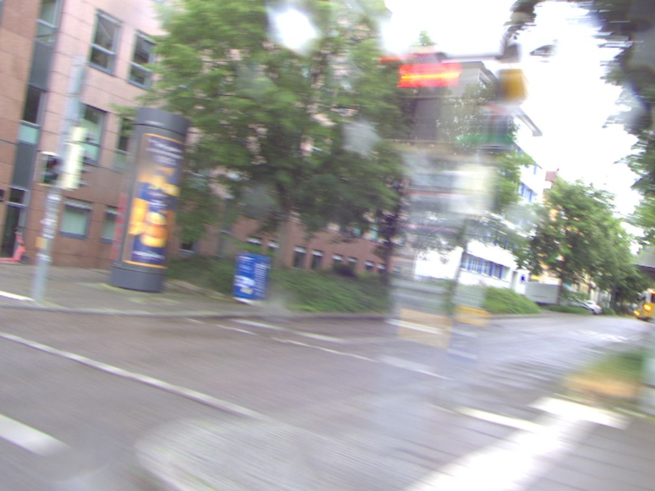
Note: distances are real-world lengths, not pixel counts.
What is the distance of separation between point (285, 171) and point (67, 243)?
370 inches

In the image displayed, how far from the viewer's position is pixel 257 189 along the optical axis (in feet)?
63.0

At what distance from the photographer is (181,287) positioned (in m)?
19.0

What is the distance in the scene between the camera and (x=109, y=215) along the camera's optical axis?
24135mm

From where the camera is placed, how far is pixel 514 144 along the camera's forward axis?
343 centimetres

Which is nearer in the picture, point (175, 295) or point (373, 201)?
point (175, 295)

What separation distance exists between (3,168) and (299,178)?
31.3 feet

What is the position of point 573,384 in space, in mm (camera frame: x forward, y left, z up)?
(8036, -3694, -2012)

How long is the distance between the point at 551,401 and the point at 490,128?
521cm

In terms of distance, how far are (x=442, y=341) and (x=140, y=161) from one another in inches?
370

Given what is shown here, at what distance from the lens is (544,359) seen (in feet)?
38.3

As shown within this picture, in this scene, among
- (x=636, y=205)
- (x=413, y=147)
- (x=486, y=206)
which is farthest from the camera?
(x=636, y=205)

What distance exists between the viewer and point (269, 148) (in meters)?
19.7

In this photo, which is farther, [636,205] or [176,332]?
[636,205]

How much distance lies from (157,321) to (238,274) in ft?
21.2

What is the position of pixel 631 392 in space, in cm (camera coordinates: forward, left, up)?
(745, -431, -201)

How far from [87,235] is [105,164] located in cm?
266

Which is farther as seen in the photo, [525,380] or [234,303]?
[234,303]

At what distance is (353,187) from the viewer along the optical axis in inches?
796

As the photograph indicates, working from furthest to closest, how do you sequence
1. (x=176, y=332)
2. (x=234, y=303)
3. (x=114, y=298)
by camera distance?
(x=234, y=303), (x=114, y=298), (x=176, y=332)

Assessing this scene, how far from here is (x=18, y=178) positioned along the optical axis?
69.7 ft

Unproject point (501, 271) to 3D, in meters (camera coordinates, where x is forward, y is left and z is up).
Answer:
(57.68, -18.20, -2.56)

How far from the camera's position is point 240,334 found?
10948mm
